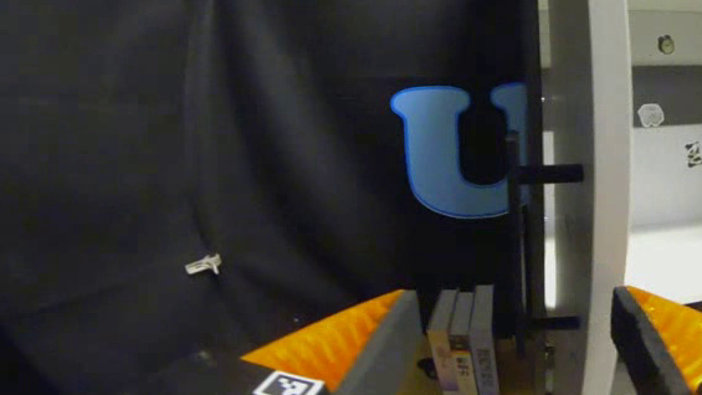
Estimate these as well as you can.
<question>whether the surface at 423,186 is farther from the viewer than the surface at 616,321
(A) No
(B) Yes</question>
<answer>(B)</answer>
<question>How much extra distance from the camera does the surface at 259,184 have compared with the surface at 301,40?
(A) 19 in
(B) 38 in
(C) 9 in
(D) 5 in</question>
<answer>(D)</answer>
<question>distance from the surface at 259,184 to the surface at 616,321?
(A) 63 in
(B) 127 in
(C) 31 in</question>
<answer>(C)</answer>
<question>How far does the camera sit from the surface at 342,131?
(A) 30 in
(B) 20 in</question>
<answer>(A)</answer>
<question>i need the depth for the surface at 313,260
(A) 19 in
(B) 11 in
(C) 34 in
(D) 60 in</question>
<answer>(C)</answer>
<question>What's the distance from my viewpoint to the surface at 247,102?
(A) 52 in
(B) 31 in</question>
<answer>(B)</answer>
